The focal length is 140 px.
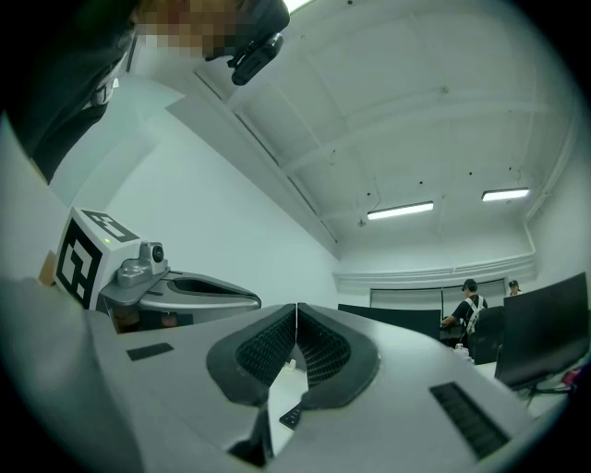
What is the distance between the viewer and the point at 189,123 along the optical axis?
4.581ft

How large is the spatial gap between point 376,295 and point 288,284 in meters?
2.49

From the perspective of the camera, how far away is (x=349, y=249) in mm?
3711

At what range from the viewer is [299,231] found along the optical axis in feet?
8.28

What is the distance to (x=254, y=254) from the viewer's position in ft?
5.58

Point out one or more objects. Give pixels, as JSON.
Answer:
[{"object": "keyboard", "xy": [290, 417]}]

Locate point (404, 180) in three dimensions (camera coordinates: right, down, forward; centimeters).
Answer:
(198.3, -102.8, 213.3)

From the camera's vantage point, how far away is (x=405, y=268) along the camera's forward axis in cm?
267.6

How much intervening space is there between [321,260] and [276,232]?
1.40 meters

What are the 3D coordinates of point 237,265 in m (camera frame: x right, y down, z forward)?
(-0.687, 0.344, 1.495)

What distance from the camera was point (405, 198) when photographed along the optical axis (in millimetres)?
2415

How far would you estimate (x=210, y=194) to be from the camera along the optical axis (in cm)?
134.5

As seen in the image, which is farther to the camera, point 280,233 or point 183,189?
point 280,233

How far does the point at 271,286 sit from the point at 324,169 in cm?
224.5

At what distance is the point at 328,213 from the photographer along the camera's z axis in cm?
322.9

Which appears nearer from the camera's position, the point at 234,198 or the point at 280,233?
the point at 234,198

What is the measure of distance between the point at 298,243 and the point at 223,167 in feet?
5.44

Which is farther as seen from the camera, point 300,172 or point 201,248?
point 300,172
